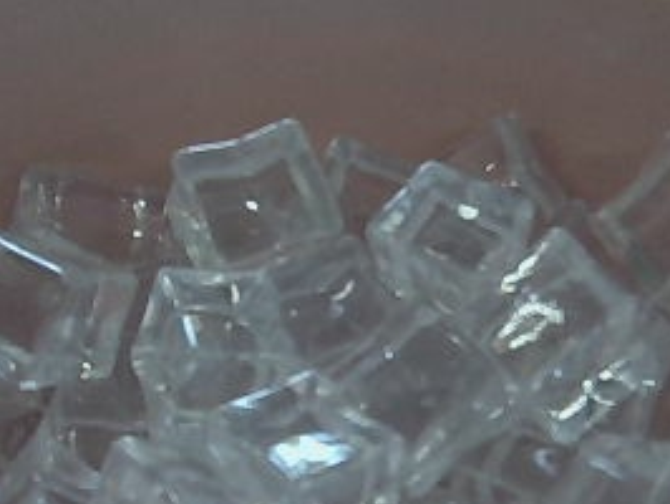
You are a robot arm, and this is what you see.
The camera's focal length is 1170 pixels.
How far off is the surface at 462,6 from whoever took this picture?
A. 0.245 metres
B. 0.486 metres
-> A
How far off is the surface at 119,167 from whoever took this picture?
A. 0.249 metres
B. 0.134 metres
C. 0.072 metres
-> A
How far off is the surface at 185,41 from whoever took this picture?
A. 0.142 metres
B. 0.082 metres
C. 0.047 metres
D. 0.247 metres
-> D
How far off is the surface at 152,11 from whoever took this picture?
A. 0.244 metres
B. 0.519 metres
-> A
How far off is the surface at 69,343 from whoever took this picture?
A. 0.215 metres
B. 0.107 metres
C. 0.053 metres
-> A
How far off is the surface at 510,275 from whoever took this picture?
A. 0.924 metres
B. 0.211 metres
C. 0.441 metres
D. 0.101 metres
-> B
